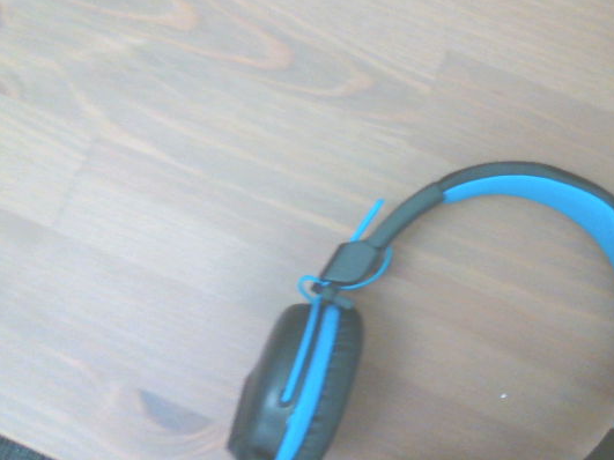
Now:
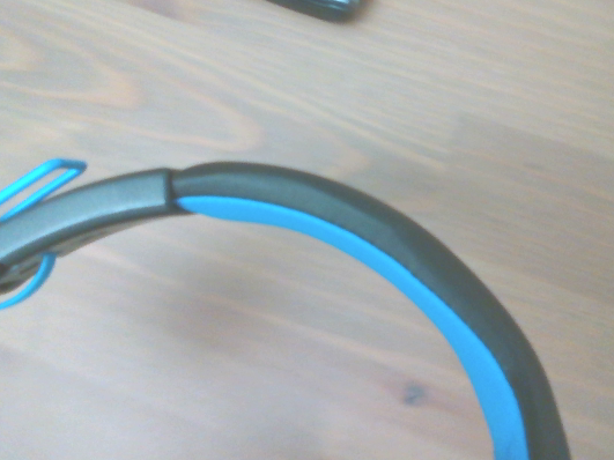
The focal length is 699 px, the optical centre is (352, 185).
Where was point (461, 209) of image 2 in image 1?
[436, 123]
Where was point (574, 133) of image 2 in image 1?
[523, 68]
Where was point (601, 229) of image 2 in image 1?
[540, 142]
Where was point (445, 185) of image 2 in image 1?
[424, 104]
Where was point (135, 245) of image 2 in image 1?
[167, 142]
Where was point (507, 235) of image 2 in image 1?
[469, 144]
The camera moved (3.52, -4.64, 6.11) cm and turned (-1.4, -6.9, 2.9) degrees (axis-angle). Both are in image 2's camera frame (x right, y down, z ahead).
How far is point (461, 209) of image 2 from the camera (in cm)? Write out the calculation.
Same point in image 1: (436, 123)
Lens distortion: small
Corrected for the turn = (436, 123) rotated by (1.4, 6.9, -2.9) degrees = (520, 98)
Parallax in y = 98 - 209 = -111 px
Pixels from centre = 98 - 185 = -87 px
Depth = (focal length * move down - pixels from centre * move ahead) / parallax = (699 * (-4.64) - (-87) * 6.11) / (-111) = (-3243.36 - (-531.57)) / (-111) = -2711.79 / (-111) = 24.4 cm
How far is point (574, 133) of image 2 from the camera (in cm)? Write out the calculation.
Same point in image 1: (523, 68)
Lens distortion: small
Corrected for the turn = (523, 68) rotated by (1.4, 6.9, -2.9) degrees = (609, 35)
Parallax in y = 35 - 133 = -98 px
Pixels from centre = 35 - 185 = -150 px
Depth = (focal length * move down - pixels from centre * move ahead) / parallax = (699 * (-4.64) - (-150) * 6.11) / (-98) = (-3243.36 - (-916.5)) / (-98) = -2326.86 / (-98) = 23.7 cm
